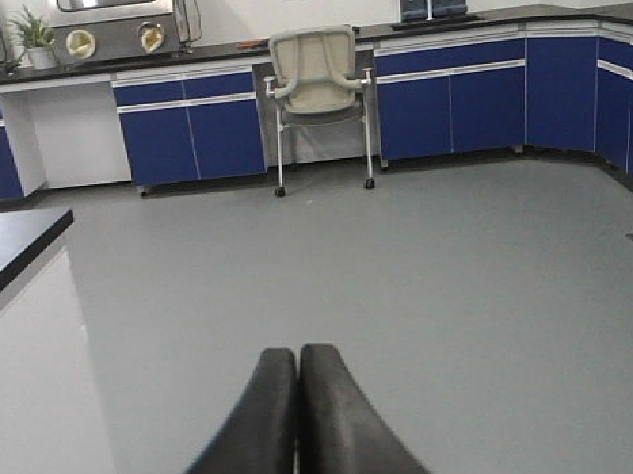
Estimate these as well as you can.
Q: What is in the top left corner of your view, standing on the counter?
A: It is a green plant in a white pot.
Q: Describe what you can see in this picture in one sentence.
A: A room with a plain grey floor has blue cabinets under a dark countertop along the far side, a pale wheeled chair in front of them, and dark gripper fingers at the bottom of the view.
Q: How far off is the chair at (319, 71) from whoever took this picture? (in cm) No need to be exact. Tell me briefly.
A: Around 344 cm.
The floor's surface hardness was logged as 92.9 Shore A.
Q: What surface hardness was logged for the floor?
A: 92.9 Shore A
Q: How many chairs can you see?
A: You can see one chair.
Q: Between the spot at pixel (293, 7) and the spot at pixel (357, 458), what's closest to the camera? Tell me briefly.
A: Looks like the spot at pixel (357, 458).
